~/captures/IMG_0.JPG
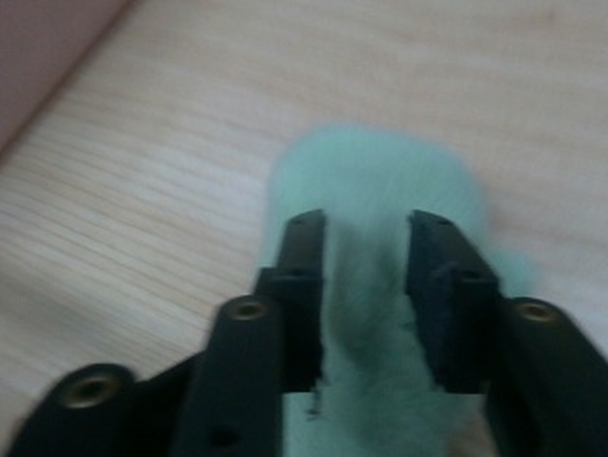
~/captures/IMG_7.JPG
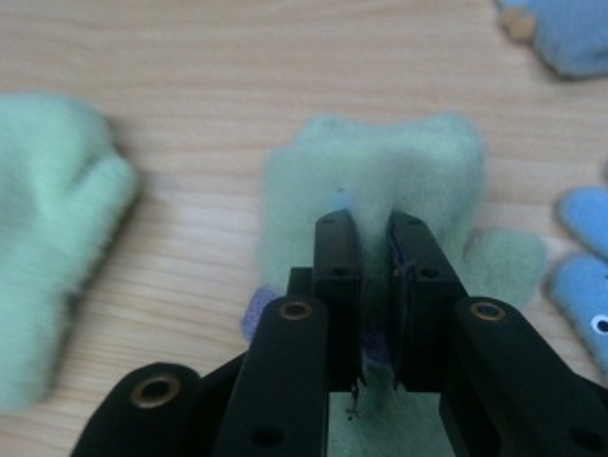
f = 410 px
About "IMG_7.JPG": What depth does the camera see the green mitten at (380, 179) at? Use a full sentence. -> The scene depth at the green mitten at (380, 179) is 0.10 meters.
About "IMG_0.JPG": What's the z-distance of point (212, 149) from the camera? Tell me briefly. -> The image puts point (212, 149) at a depth of 0.17 meters.
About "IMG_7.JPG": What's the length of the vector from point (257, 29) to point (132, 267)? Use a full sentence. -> Measured point to point, point (257, 29) and point (132, 267) are 0.13 meters apart.
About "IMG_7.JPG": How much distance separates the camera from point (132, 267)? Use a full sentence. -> As far as I can tell, point (132, 267) is 0.16 meters from the camera.
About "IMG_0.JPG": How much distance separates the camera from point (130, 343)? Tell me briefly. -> The image puts point (130, 343) at a depth of 0.14 meters.
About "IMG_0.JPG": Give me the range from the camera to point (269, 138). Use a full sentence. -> From where the picture was taken, point (269, 138) is about 0.17 meters away.
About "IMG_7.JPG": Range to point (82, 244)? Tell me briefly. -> Measured from the camera, point (82, 244) is 0.14 meters away.
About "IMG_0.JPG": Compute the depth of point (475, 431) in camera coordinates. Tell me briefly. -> Point (475, 431) is at a depth of 0.09 meters.
